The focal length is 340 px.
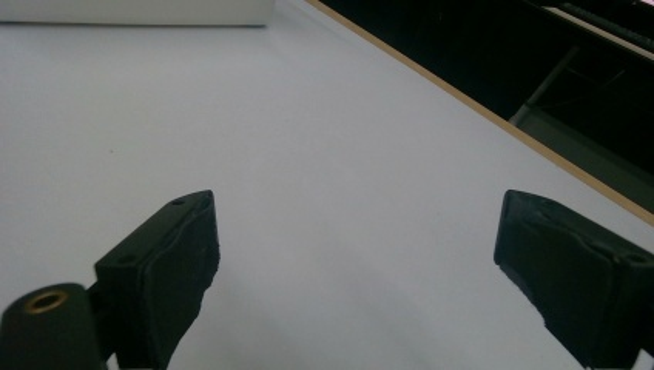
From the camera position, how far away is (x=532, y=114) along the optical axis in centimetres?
153.2

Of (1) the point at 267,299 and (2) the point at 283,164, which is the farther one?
(2) the point at 283,164

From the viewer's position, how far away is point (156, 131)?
0.22 metres

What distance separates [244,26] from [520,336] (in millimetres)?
388

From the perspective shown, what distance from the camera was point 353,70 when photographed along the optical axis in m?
0.39

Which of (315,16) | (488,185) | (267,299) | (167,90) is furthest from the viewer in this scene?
(315,16)

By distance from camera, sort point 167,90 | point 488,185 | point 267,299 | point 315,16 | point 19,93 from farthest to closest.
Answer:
point 315,16 > point 488,185 > point 167,90 > point 19,93 > point 267,299

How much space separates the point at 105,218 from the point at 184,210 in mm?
110

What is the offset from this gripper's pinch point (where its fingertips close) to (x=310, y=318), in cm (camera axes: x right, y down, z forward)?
(-1.6, 5.7, 4.8)

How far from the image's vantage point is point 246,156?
0.23 m

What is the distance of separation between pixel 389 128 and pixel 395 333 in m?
0.20

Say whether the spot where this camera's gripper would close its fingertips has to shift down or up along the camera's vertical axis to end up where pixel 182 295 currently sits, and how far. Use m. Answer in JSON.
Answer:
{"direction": "down", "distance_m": 0.018}

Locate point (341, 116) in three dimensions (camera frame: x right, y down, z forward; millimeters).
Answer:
(14, -63, 308)

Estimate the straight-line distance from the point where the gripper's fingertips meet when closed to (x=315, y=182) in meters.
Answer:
0.12

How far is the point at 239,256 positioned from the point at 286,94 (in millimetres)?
177

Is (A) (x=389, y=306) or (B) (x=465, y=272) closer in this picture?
(A) (x=389, y=306)

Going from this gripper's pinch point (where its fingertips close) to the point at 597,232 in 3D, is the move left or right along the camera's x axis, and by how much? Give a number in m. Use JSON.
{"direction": "right", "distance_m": 0.048}

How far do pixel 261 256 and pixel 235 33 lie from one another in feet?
0.93

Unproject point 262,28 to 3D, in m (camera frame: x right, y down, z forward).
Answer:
(-0.075, -0.185, 0.396)

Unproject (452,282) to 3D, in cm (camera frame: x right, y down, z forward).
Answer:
(7.7, 6.0, 20.5)

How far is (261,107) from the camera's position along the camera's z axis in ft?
0.91

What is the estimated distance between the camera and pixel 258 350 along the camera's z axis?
0.468 ft

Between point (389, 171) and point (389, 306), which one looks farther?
point (389, 171)

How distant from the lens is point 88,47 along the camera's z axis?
0.26 metres

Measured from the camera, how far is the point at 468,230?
24.7cm

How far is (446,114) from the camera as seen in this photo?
1.272 ft

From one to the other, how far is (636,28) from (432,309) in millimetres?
1723
